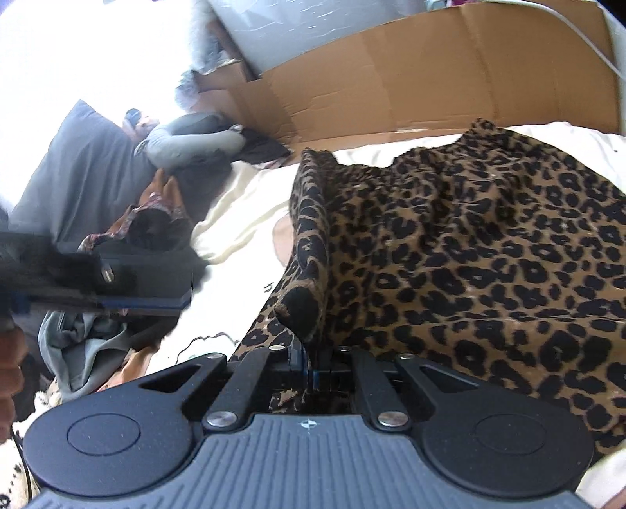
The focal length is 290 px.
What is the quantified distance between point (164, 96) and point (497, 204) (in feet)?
2.919

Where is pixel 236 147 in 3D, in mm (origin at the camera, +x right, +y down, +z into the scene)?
(-188, -292, 663)

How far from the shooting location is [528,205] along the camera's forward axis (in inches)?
9.20

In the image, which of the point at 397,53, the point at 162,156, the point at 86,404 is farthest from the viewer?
the point at 162,156

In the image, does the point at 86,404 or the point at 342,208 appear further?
the point at 342,208

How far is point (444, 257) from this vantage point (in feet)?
0.753

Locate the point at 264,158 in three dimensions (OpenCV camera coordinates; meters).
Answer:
(-0.113, -0.256, 0.659)

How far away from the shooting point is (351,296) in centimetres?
25.8

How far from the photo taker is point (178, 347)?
0.357 m

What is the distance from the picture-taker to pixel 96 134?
574 mm

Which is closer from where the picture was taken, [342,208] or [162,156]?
[342,208]

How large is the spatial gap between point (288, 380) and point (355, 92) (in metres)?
0.586

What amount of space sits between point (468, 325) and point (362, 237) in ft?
0.522

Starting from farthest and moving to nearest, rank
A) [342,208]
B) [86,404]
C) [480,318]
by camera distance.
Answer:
[342,208], [480,318], [86,404]

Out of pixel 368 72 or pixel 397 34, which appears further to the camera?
pixel 368 72

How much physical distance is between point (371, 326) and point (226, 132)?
661mm

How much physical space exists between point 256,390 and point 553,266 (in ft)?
0.803

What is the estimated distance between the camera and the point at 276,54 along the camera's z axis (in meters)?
0.561

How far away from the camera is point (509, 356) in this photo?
150 mm

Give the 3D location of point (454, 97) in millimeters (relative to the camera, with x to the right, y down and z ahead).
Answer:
(242, -286, 393)

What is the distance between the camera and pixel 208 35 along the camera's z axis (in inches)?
21.86

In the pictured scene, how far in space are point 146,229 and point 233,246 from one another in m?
0.201

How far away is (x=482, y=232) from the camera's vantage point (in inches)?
9.30
